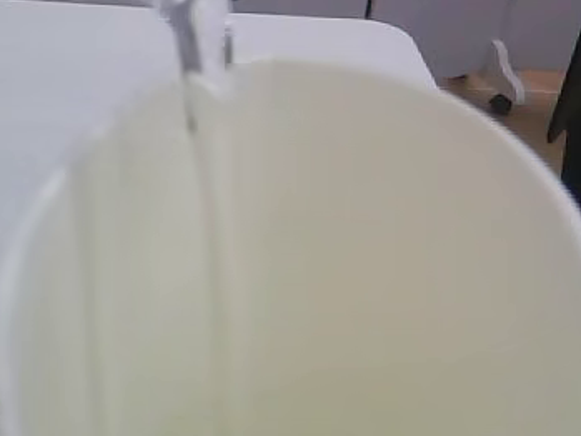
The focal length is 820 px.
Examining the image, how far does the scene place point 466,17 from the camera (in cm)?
161.3

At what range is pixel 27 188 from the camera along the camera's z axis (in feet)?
1.070

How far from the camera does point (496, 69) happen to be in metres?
1.649

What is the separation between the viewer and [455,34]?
5.354 ft

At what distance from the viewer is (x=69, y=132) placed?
14.29 inches

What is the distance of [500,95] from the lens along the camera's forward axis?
1.644 m

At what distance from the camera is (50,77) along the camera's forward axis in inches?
15.84
